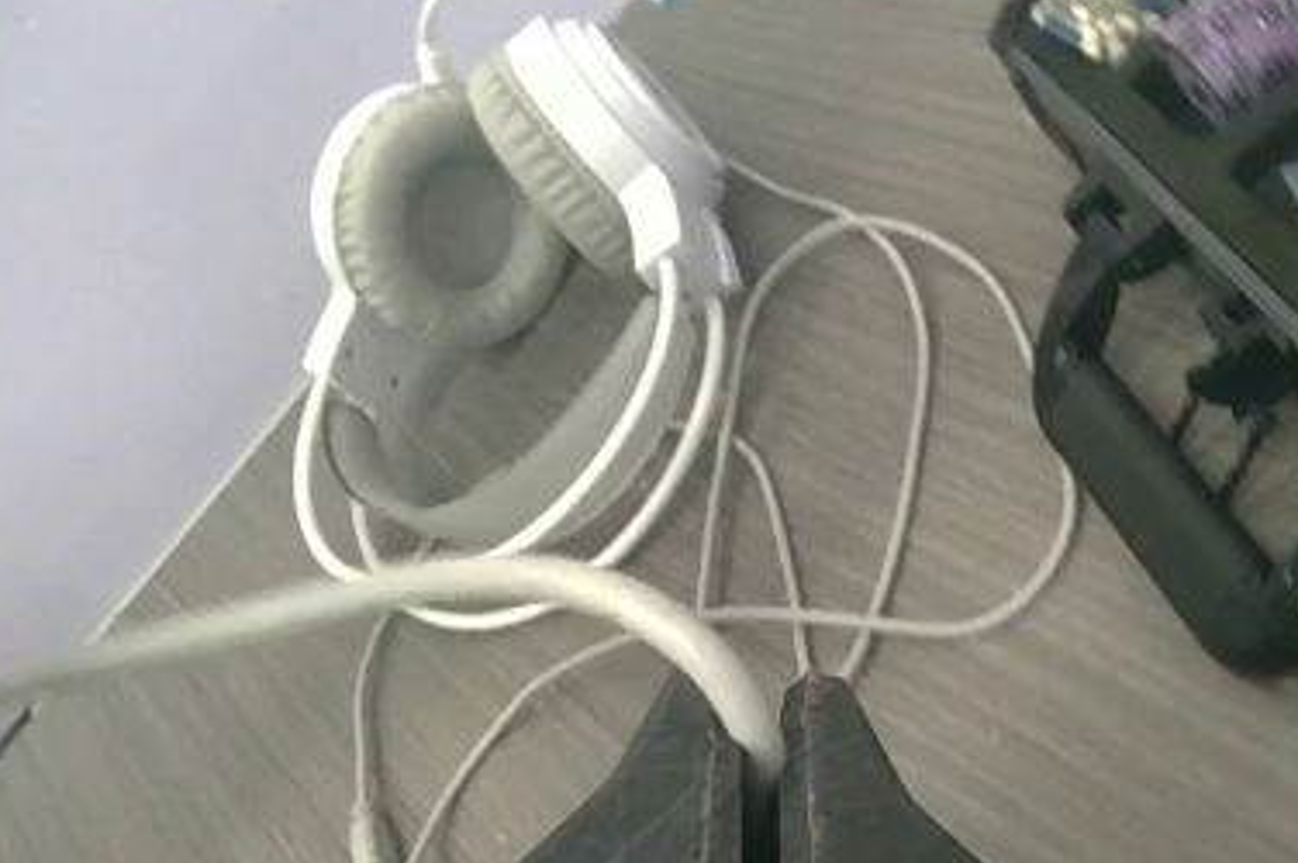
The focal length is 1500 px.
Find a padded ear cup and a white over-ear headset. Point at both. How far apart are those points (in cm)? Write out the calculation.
Padded ear cup: at (422, 146), depth: about 55.3 cm
White over-ear headset: at (526, 163), depth: about 51.1 cm
Difference across the image: about 4.9 cm
Depth difference = 55.3 - 51.1 = 4.2 cm
Straight-line distance = sqrt(difference across the image^2 + depth difference^2) = sqrt(4.9^2 + 4.2^2) = 6.5 cm
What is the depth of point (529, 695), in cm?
49.5
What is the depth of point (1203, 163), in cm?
38.6
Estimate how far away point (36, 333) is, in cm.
69.1
